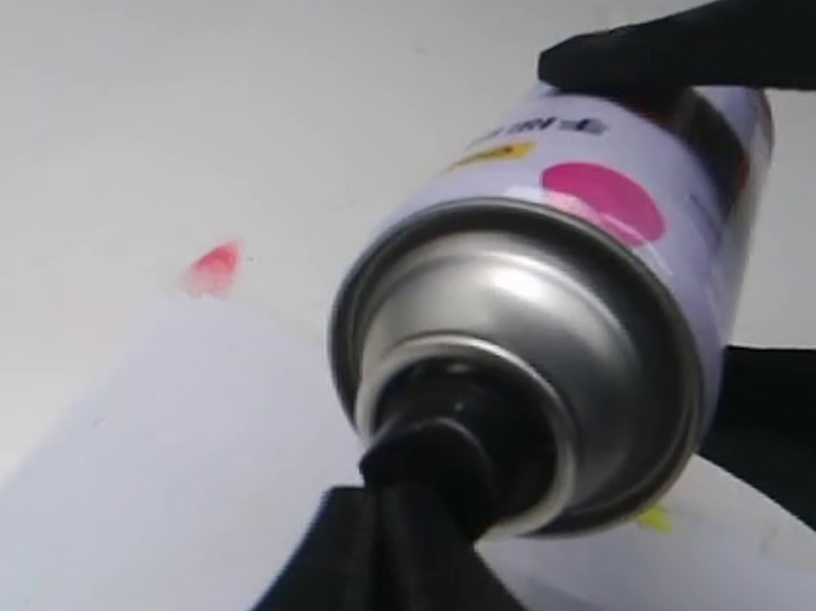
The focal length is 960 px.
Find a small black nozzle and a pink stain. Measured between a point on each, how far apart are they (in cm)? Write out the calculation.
Small black nozzle: at (457, 436), depth ≈ 11.8 cm
Pink stain: at (213, 264), depth ≈ 30.4 cm
Difference across the image ≈ 7.0 cm
Depth difference = 30.4 − 11.8 = 18.6 cm
Straight-line distance = √(difference across the image² + depth difference²) = √(7.0² + 18.6²) = 19.9 cm
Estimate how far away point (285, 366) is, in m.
0.28
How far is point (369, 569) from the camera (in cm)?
9.5
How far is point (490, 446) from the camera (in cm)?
11.9
